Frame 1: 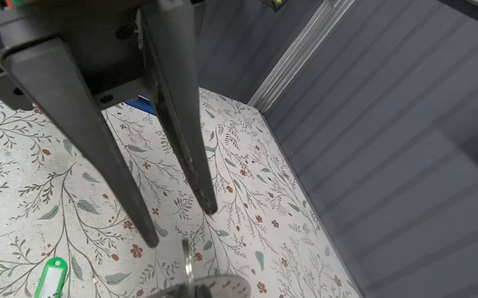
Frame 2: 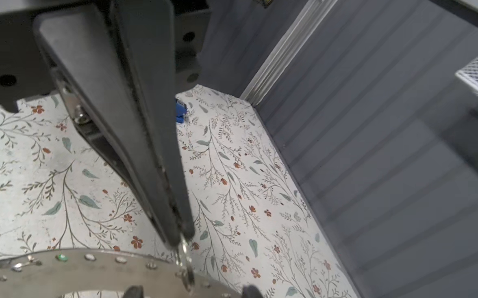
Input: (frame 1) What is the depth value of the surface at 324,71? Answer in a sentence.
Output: The depth is 78.0cm.
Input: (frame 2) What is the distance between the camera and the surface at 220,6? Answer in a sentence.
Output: The depth is 69.4cm.
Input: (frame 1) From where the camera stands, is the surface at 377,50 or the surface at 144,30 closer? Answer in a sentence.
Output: The surface at 144,30 is closest.
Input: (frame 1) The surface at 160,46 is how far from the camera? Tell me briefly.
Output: 9.9cm, roughly.
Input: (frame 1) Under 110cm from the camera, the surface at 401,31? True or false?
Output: true
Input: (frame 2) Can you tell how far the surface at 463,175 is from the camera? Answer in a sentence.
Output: I'd say 52.7cm.
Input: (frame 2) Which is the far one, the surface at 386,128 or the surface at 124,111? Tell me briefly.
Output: Looks like the surface at 386,128.
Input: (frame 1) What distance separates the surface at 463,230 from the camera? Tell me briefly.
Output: 50.9cm.
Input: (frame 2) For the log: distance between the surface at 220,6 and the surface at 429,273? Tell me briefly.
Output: Somewhere around 68.0cm.
